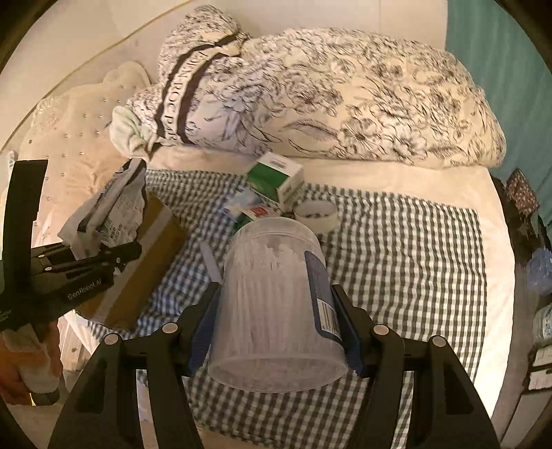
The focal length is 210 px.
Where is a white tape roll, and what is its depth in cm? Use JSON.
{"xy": [307, 216], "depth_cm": 40.8}
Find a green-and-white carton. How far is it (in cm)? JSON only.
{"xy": [276, 178], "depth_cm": 39.0}
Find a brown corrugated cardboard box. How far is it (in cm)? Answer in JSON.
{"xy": [119, 306], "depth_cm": 28.9}
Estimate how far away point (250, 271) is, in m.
0.101
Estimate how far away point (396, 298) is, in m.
0.304
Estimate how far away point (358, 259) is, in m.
0.355
